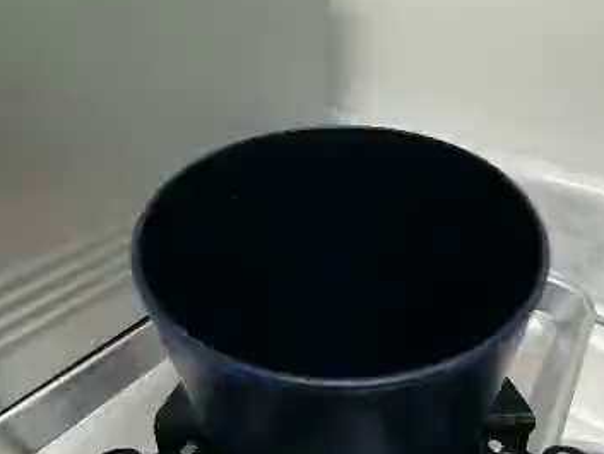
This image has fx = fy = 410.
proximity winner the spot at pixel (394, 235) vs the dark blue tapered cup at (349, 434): the dark blue tapered cup at (349, 434)
